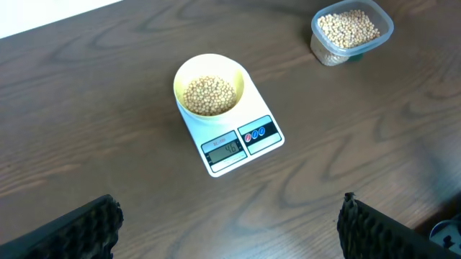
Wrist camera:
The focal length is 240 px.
Prompt: How much distance separates the camera from the yellow bowl near (x=205, y=65)?
[A] 137 mm
[B] 239 mm
[C] 726 mm
[D] 416 mm
Response: [D] 416 mm

Prompt: Is the breadth of the scale near (x=238, y=135) smaller than 270 mm?
[A] No
[B] Yes
Response: [B] Yes

Prompt: What's the camera depth reading for the scale near (x=238, y=135)?
[A] 781 mm
[B] 425 mm
Response: [B] 425 mm

